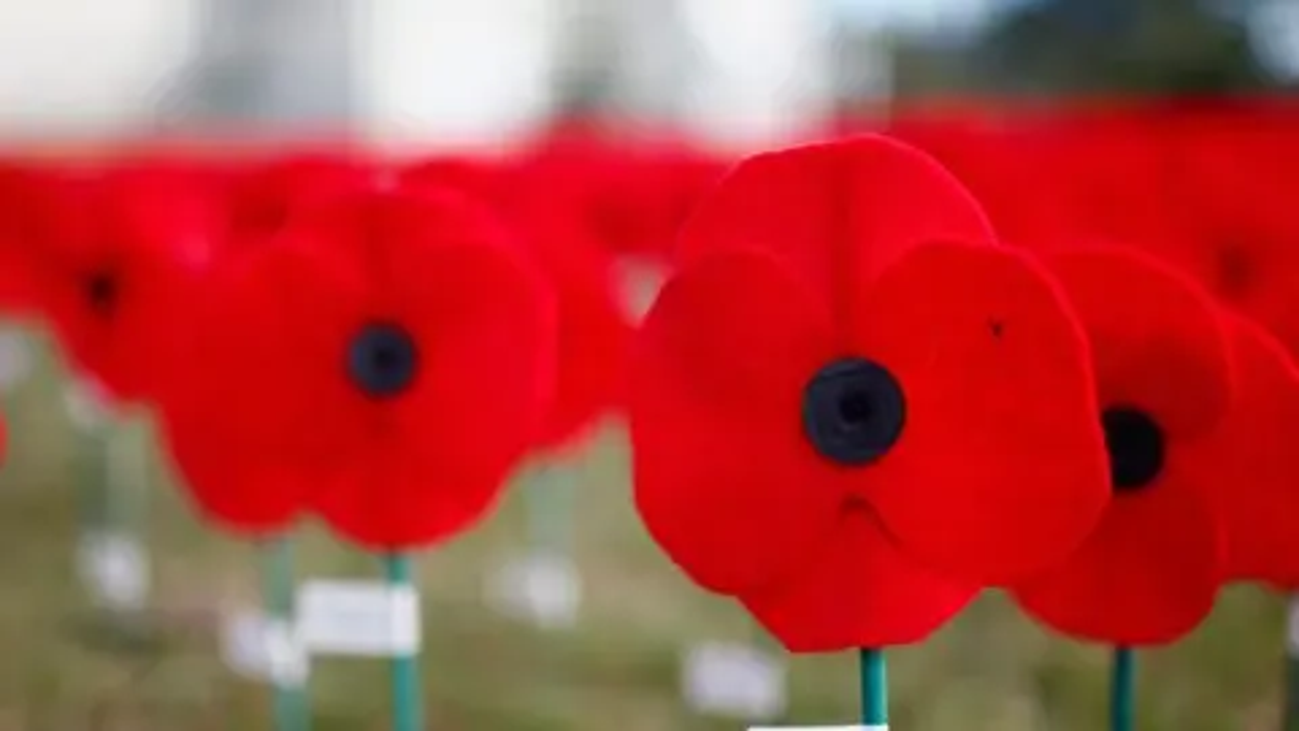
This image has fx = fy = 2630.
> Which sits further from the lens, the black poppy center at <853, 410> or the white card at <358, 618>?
That would be the white card.
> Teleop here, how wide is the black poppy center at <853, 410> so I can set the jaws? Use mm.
Around 20 millimetres across.
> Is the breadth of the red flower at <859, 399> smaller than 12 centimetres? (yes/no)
yes
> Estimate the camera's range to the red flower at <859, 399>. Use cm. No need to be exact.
Somewhere near 52 centimetres.
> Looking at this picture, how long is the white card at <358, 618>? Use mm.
Around 28 millimetres long.
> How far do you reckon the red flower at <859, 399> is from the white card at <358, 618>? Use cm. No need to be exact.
Looks like 16 centimetres.
